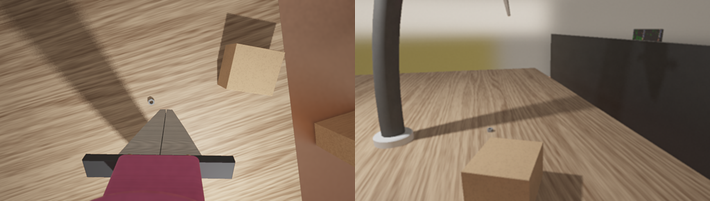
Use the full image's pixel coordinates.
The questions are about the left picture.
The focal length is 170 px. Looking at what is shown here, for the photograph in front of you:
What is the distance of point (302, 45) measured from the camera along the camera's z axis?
127.9 centimetres

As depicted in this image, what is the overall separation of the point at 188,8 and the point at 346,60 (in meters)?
1.58

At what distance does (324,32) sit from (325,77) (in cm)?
34.5

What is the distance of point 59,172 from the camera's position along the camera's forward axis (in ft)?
1.66

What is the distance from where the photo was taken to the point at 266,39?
0.46 meters

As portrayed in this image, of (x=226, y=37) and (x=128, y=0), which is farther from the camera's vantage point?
(x=226, y=37)

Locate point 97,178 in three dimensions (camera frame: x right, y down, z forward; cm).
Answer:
(-24.1, 23.8, 52.1)

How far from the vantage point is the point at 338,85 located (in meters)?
1.38

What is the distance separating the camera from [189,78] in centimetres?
47.0

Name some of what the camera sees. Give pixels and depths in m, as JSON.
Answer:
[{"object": "box", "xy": [250, 69], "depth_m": 0.404}, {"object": "nut", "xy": [151, 103], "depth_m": 0.473}]

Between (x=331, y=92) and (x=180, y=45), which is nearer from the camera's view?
(x=180, y=45)

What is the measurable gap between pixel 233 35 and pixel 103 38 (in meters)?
0.33

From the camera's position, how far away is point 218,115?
0.50m

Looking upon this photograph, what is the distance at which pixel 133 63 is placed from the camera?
1.468 ft

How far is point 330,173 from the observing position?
160.2 cm

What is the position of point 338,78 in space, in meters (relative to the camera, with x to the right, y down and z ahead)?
(1.279, -0.178, 1.369)

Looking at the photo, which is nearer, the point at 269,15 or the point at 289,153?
the point at 269,15

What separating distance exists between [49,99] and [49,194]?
299mm
